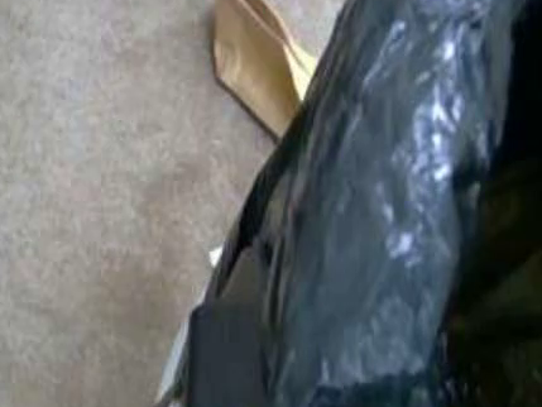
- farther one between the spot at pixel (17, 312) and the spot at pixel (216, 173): the spot at pixel (216, 173)
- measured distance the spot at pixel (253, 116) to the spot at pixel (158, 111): 9.4 cm
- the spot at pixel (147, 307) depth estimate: 48.2 cm
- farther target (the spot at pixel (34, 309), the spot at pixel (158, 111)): the spot at pixel (158, 111)
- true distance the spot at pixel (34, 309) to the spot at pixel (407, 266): 42.4 cm
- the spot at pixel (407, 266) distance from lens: 7.9 cm
